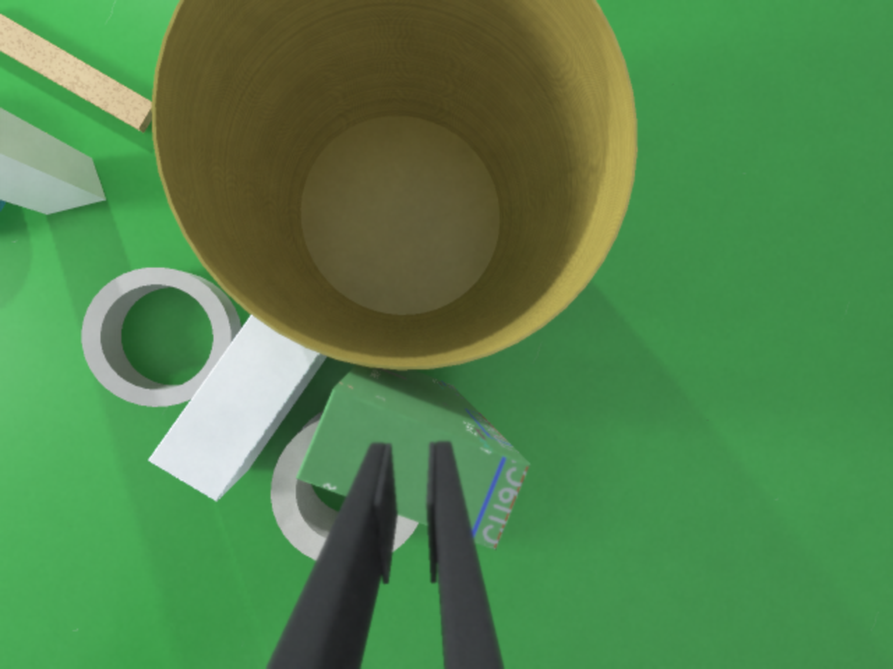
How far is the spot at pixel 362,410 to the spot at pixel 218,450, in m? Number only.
0.19
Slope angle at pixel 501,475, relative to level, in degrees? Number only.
0
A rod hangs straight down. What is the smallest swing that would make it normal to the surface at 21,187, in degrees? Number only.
90
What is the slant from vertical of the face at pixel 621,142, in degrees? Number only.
0
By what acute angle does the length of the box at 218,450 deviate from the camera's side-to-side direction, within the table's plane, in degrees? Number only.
56
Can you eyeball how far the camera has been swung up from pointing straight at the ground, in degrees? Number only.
7
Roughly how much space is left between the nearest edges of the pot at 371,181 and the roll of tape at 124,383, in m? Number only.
0.06
